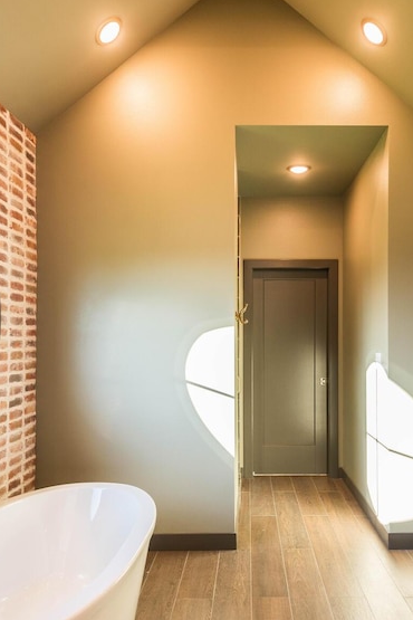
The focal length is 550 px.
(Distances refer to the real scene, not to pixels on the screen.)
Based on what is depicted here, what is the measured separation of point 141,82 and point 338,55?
1235 millimetres

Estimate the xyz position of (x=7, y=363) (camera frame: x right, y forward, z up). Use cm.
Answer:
(-109, 299, -30)

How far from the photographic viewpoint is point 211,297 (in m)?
3.42

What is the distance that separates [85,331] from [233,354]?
936 millimetres

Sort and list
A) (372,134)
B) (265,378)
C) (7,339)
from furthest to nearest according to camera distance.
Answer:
1. (265,378)
2. (372,134)
3. (7,339)

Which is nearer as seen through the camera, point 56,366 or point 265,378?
point 56,366

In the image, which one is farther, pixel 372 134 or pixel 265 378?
pixel 265 378

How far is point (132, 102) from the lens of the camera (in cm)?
350

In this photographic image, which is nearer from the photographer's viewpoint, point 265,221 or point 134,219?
point 134,219

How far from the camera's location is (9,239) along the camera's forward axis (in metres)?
3.07

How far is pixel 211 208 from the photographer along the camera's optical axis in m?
3.45

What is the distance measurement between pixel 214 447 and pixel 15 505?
129 centimetres

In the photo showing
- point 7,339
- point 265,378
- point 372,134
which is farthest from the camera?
point 265,378

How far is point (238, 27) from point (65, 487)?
2.90 meters

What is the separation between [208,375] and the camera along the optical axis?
11.1ft

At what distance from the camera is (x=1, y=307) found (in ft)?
9.68

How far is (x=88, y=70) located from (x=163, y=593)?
115 inches

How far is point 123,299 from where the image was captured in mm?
3424

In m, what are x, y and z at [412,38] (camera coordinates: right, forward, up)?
(1.09, 3.01, 1.42)

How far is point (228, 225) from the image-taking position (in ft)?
11.3

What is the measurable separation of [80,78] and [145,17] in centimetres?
50

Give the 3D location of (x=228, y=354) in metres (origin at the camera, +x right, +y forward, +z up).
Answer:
(0.14, 3.41, -0.28)

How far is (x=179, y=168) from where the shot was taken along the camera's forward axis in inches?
137
